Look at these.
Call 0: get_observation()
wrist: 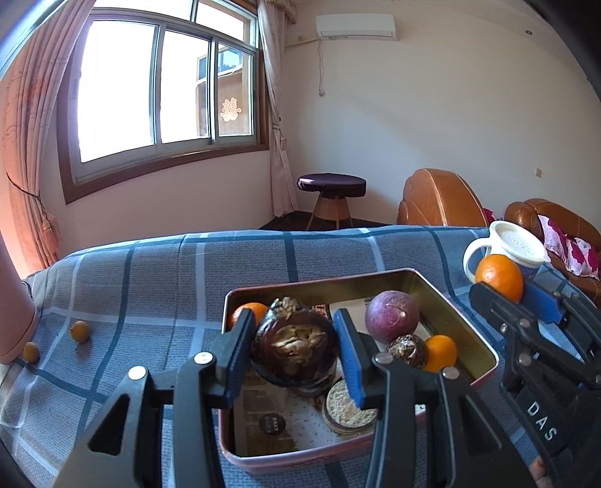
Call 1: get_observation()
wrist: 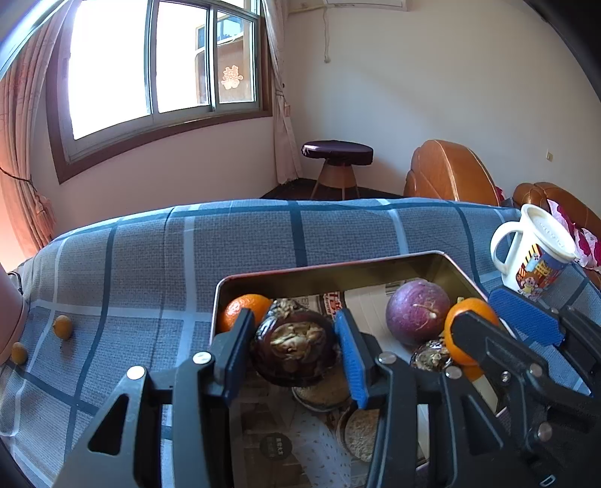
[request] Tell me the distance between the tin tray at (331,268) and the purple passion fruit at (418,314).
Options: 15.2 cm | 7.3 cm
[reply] 7.3 cm
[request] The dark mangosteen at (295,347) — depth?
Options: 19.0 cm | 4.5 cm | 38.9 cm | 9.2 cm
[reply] 9.2 cm
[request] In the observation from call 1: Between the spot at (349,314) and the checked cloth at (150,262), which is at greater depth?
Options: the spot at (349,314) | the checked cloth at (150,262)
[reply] the checked cloth at (150,262)
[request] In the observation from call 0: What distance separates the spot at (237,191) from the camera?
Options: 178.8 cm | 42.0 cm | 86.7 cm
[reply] 178.8 cm
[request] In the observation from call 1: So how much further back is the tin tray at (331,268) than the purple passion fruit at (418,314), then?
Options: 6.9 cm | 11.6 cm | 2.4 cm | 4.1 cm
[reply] 4.1 cm
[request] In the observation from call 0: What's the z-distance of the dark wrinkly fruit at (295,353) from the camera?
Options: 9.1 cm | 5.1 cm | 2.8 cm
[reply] 9.1 cm
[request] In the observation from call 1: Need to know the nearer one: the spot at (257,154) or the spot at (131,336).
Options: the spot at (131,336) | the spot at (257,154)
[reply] the spot at (131,336)
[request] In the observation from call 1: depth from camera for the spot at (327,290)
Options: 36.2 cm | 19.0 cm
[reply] 19.0 cm
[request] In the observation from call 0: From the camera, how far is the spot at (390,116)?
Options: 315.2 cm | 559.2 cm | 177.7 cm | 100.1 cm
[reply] 177.7 cm
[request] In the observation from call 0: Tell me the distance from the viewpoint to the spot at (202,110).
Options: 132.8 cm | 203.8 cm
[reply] 132.8 cm
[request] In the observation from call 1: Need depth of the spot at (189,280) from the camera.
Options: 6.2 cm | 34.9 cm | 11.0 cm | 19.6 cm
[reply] 19.6 cm
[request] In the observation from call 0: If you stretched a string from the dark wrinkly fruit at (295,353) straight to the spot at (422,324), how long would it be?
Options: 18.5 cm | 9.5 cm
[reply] 18.5 cm
